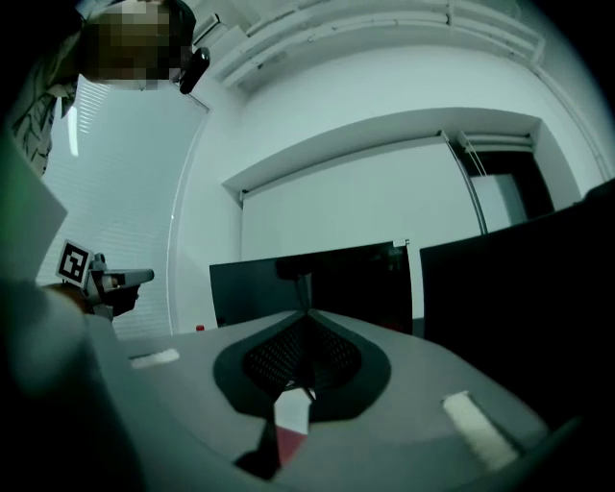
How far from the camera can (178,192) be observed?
23.79 inches

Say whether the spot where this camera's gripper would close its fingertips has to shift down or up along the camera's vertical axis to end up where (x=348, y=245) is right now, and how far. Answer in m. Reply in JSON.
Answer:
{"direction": "up", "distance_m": 0.041}

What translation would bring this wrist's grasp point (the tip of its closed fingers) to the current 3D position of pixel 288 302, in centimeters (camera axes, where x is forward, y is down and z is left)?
(22.6, 9.0, 3.8)

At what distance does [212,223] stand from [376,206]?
884 millimetres

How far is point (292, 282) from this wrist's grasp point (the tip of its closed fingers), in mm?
230

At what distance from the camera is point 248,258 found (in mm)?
839

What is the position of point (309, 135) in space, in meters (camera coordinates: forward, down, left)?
(0.601, -0.516, -0.011)

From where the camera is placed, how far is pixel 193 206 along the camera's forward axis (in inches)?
26.25

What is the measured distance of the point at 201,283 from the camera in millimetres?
654

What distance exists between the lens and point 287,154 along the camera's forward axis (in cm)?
68.4

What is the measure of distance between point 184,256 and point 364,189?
3.042 ft

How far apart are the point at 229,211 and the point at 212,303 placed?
58.0 centimetres

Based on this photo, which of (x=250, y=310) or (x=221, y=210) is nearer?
(x=250, y=310)

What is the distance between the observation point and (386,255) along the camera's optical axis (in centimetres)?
25.1

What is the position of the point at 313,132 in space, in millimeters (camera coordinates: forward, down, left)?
(595, -529, -29)

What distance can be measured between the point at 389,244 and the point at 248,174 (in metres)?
0.86

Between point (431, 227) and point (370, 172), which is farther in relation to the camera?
point (370, 172)

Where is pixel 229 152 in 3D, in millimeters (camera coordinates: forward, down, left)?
(907, -678, 587)

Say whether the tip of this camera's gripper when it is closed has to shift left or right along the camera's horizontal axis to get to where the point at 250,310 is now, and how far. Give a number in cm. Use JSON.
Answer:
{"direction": "left", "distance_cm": 16.0}

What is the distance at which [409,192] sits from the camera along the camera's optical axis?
1.728 feet

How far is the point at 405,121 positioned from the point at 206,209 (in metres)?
1.13

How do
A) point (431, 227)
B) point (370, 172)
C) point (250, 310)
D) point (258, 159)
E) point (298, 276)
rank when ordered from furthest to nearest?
point (258, 159)
point (370, 172)
point (431, 227)
point (250, 310)
point (298, 276)

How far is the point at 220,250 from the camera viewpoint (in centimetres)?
80.0

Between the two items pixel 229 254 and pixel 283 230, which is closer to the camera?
pixel 283 230

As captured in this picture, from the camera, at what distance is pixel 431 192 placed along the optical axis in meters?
0.49

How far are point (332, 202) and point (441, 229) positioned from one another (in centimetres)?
48.9

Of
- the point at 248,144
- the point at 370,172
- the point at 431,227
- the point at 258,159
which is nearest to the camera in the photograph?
the point at 431,227
